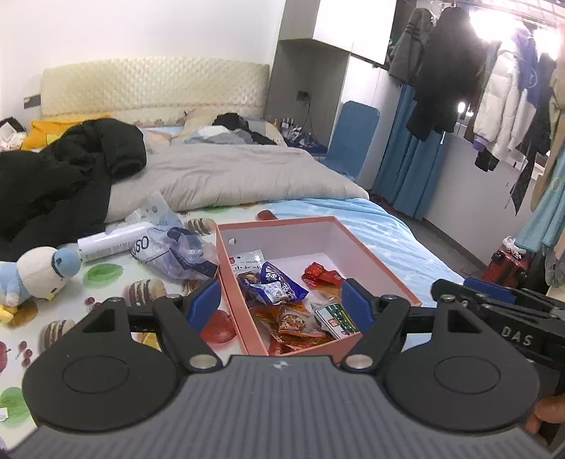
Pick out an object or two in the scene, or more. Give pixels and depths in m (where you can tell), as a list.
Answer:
- plush duck (35, 272)
- blue snack bag (279, 286): 0.466 m
- red foil snack (320, 274): 0.621 m
- white bottle (109, 242): 0.532 m
- grey duvet (230, 177): 0.897 m
- clear plastic bag (177, 247)

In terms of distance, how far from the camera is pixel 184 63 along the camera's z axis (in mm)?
1552

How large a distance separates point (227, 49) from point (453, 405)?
2.191 meters

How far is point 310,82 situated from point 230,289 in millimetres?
2078

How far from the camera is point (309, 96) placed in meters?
2.088

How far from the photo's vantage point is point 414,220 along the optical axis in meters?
2.286

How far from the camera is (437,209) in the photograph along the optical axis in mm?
2130

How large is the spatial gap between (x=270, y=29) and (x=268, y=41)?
0.376ft

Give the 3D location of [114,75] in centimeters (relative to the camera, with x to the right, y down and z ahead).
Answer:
(-114.8, -100.7, 134.1)

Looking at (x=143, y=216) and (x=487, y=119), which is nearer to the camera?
(x=143, y=216)

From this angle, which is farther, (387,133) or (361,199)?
(387,133)

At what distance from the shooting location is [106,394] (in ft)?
0.131

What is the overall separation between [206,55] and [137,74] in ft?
1.767

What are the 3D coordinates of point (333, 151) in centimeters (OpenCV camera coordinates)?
(39.8, -54.3, 197.4)

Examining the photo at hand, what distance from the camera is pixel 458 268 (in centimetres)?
174.9

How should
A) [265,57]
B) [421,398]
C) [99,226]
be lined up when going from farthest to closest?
[265,57]
[99,226]
[421,398]

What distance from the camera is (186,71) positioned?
158.9cm

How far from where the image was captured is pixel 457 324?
76 mm
